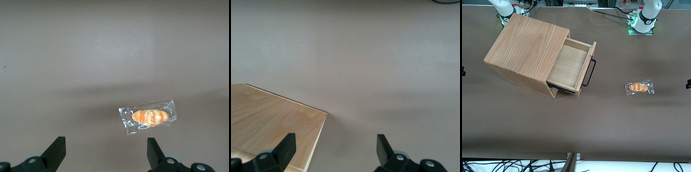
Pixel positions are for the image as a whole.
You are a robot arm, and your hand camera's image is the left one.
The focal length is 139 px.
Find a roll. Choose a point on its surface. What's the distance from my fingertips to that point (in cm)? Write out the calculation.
Where the fingertips would meet: pixel (105, 132), depth: about 16.3 cm
Roll: pixel (150, 117), depth: about 48.5 cm
Forward = object depth - fingertip depth = 48.5 - 16.3 = 32.2 cm
Right of the fingertips: about 13.4 cm
Down from the fingertips: about 5.2 cm
Total distance = sqrt(forward^2 + right^2 + down^2) = sqrt(32.2^2 + 13.4^2 + 5.2^2) = 35.3 cm
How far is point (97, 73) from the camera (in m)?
0.494
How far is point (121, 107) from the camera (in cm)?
51.5
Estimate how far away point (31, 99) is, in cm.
50.1
